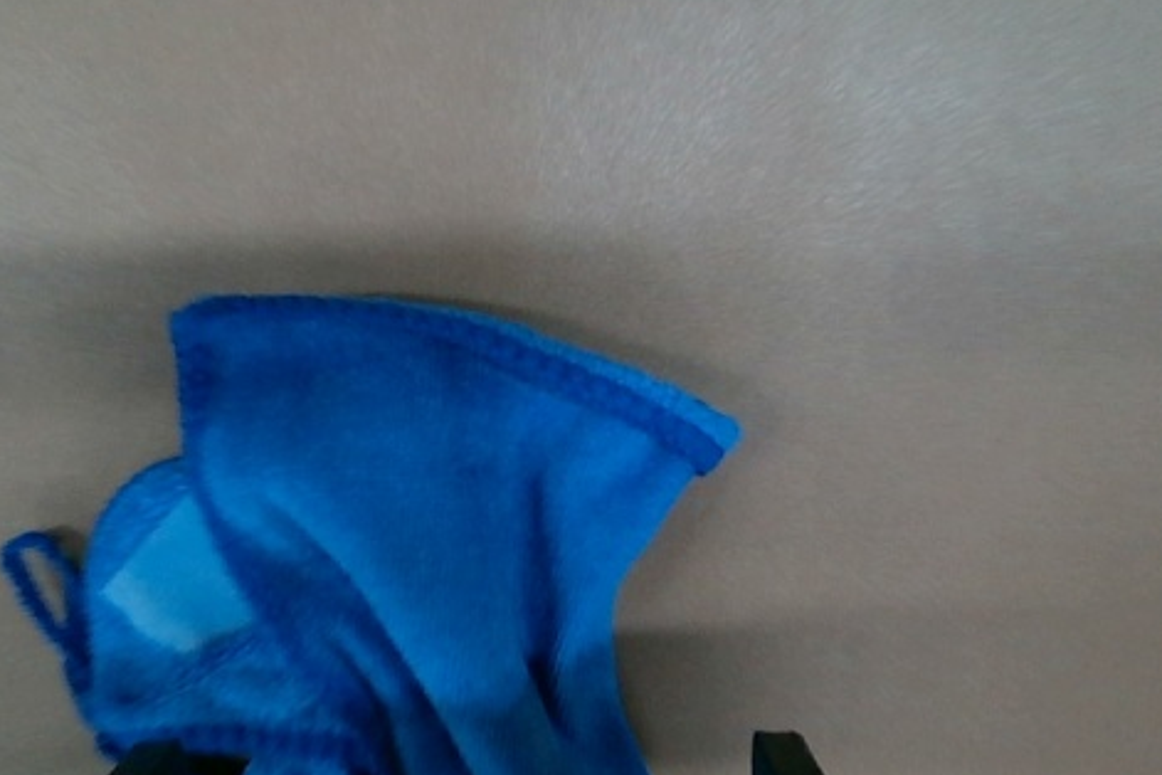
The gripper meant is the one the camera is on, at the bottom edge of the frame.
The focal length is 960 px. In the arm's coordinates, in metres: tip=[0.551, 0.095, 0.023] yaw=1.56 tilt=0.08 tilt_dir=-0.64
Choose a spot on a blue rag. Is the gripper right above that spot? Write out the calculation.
Blue rag: at (356, 598)
Where the gripper would land: (471, 753)
Gap right in the image ~ -0.017 m
Gap up in the image ~ 0.029 m
Image right, in the arm's axes = (cos(yaw), sin(yaw)) = (cos(1.56), sin(1.56)) = (0.011, 1.000)
Image up, in the arm's axes = (-sin(yaw), cos(yaw)) = (-1.000, 0.011)
Move = gap right * image right + gap up * image up = -0.017 * (0.011, 1.000) + 0.029 * (-1.000, 0.011) = (-0.029, -0.017) m
Goal = tip + move = (0.551, 0.095) + (-0.029, -0.017) = (0.522, 0.078) m
Distance to move = sqrt((-0.029)**2 + (-0.017)**2) = 0.034 m
Lined up (within 0.02 m)? 0.034 >= 0.02, so no
